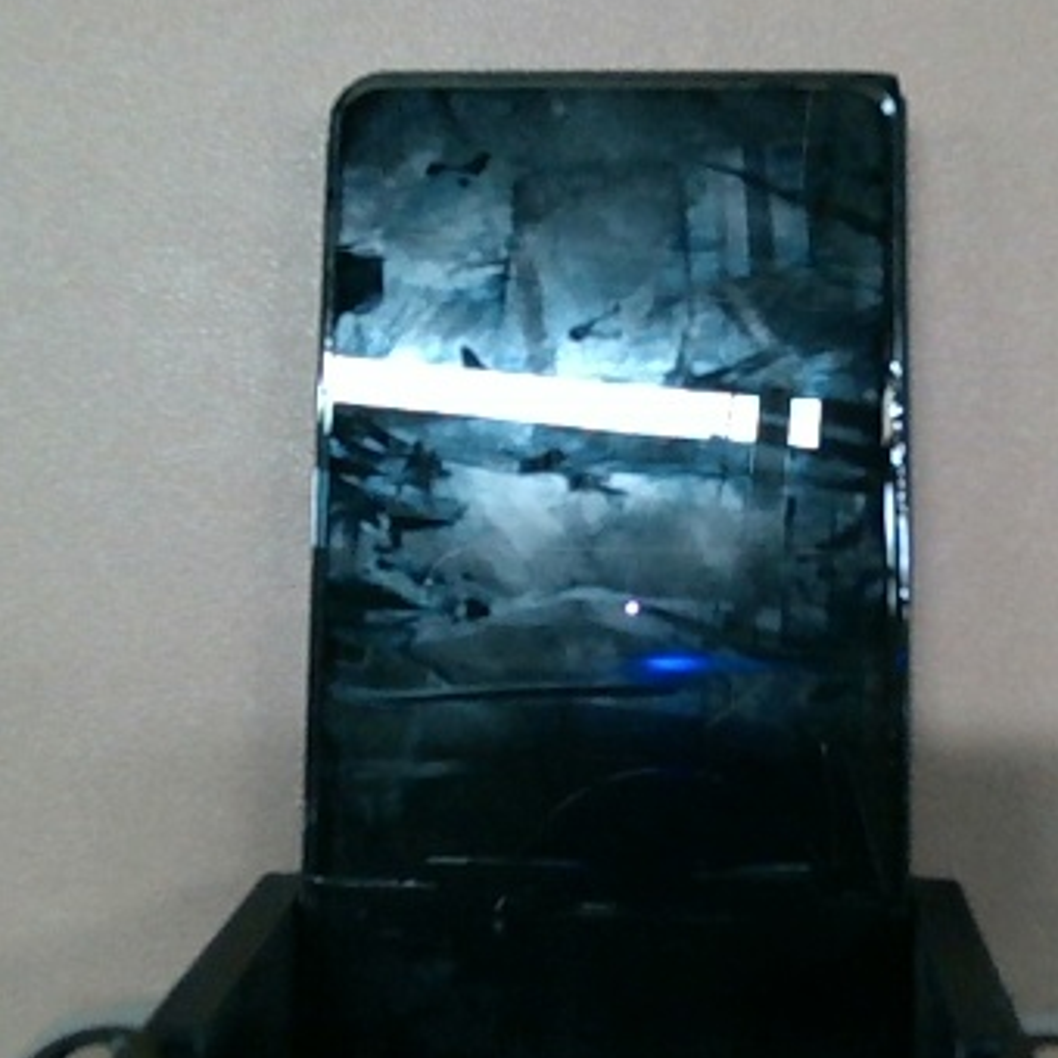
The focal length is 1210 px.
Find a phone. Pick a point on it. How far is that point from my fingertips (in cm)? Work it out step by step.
Where the fingertips would meet: pixel (619, 928), depth ≈ 16.4 cm
Phone: pixel (611, 592), depth ≈ 14.0 cm
Forward = object depth - fingertip depth = 14.0 - 16.4 = -2.4 cm
Right of the fingertips ≈ 0.1 cm
Down from the fingertips ≈ -4.8 cm
Straight-line distance = √(forward² + right² + down²) = √((-2.4)² + 0.1² + (-4.8)²) = 5.4 cm
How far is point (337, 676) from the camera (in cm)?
14.0
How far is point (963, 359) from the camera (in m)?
0.156
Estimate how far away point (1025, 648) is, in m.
0.154
